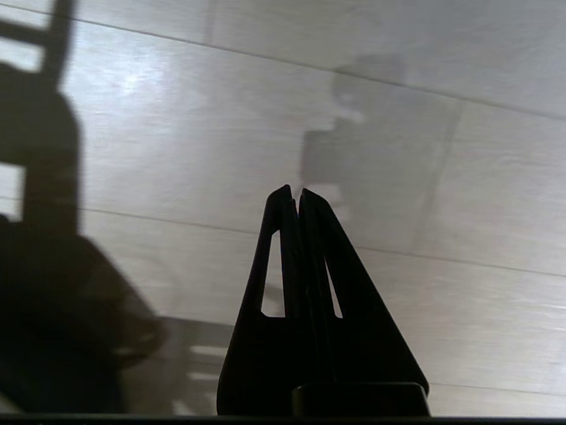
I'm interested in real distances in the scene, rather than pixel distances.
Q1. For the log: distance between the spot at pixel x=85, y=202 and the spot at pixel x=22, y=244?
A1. 9.2 centimetres

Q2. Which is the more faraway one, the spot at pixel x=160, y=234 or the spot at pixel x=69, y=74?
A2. the spot at pixel x=160, y=234

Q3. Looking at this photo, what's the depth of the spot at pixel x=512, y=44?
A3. 39.8 centimetres

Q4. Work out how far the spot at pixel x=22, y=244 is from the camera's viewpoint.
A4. 41.9 centimetres

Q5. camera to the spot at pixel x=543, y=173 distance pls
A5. 44.7 centimetres

